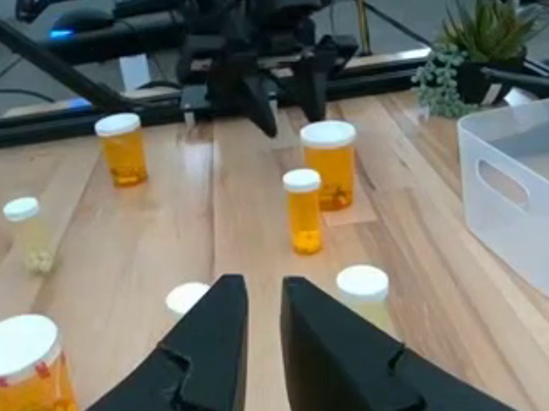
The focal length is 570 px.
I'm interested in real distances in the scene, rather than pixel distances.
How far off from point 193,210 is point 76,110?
0.326m

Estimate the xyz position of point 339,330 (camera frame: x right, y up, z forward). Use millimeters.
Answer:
(9, -18, 83)

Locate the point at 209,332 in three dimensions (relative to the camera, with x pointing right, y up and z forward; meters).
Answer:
(-0.009, -0.018, 0.079)

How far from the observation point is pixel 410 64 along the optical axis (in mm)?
773

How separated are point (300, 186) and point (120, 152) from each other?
0.776ft

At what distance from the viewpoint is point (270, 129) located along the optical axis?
51.8 centimetres

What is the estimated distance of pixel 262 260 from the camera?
43.7 cm

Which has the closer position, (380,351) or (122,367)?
(380,351)

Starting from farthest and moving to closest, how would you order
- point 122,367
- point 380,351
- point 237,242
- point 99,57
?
point 99,57
point 237,242
point 122,367
point 380,351

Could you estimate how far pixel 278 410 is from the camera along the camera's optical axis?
1.017 feet

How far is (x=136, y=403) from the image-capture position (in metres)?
0.060

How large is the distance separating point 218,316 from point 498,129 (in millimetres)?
401

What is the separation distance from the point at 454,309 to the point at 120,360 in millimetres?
211

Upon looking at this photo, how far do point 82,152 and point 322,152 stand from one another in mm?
346

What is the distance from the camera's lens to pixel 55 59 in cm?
71.2

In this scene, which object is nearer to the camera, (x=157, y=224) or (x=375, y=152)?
(x=157, y=224)

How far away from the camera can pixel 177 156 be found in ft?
2.081

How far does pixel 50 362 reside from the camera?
0.883 ft

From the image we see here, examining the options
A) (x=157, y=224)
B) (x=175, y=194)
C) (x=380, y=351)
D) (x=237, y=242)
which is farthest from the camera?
(x=175, y=194)

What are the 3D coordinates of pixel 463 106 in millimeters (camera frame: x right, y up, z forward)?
(202, 107, 640)

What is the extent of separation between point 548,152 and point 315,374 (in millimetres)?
446

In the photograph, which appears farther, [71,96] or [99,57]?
[99,57]

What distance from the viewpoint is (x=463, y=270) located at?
40.4 cm
